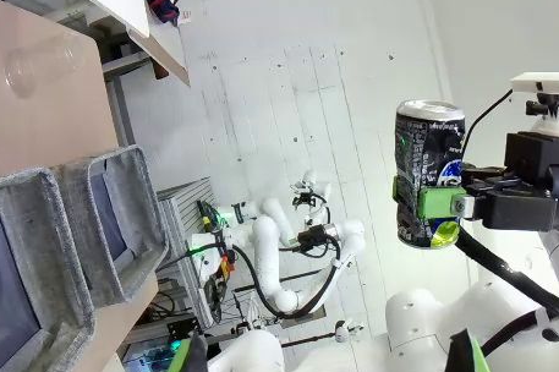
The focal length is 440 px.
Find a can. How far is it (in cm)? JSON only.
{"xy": [429, 125], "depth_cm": 29.2}
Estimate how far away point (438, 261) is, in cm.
382.6
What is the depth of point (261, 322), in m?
2.629
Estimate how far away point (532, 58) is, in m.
2.117
